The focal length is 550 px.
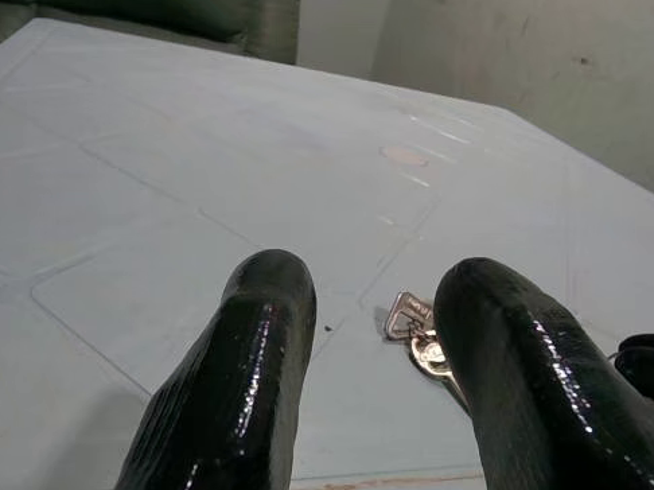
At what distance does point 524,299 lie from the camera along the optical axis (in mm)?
79

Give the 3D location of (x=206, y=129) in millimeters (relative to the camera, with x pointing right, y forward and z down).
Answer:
(-104, 476, -100)

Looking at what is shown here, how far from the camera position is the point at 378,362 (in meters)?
0.238

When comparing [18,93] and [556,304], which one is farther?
[18,93]

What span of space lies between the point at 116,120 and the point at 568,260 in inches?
14.55

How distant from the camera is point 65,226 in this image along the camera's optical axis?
10.89 inches

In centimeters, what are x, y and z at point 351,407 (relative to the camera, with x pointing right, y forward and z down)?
(1.0, 21.1, 6.2)

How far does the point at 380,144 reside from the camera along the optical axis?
56.8cm

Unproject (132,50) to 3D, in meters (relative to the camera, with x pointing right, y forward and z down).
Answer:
(-0.249, 0.703, -0.251)

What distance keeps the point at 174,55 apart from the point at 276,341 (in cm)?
73.7

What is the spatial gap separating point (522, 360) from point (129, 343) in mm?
177

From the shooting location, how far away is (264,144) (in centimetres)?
47.5

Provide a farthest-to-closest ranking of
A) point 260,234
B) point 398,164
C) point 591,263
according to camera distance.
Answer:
1. point 398,164
2. point 591,263
3. point 260,234

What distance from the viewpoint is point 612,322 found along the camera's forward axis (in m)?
0.332

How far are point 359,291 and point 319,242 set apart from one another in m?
0.053

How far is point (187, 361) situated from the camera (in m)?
0.071

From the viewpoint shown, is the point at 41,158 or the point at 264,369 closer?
the point at 264,369

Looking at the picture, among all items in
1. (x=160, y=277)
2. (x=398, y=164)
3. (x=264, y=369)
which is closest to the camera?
(x=264, y=369)

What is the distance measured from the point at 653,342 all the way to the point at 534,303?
0.665 ft

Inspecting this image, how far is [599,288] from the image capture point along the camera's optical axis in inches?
14.78

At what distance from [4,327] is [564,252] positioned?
1.222ft

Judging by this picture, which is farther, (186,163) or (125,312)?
(186,163)

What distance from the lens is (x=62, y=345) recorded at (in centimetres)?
20.4
